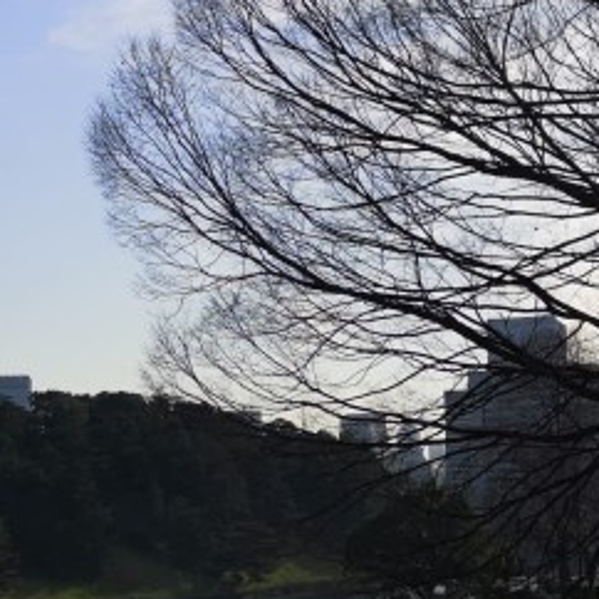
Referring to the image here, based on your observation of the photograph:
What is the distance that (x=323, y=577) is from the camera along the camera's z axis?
78136mm

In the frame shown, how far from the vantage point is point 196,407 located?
623cm

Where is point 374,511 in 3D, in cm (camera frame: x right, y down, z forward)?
(52, 147, 1061)

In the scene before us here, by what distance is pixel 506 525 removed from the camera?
5.95m

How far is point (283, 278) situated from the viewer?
19.6ft

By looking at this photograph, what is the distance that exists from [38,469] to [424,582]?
231 ft

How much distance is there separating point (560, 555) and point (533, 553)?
5.89ft

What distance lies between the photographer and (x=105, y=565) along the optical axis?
75.7 m

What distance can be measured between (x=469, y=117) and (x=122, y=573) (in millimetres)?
72302

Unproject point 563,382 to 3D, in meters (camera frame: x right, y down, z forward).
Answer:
(0.90, 0.29, 5.27)

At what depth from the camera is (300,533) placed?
6496mm

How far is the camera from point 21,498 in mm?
74304

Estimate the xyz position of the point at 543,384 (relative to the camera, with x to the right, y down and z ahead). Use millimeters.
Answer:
(949, 337, 6035)

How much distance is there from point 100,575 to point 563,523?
71.3m

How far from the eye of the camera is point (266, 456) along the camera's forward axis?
20.3 ft

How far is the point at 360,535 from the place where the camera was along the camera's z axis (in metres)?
8.60

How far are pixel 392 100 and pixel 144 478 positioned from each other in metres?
74.5

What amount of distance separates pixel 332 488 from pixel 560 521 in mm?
1158
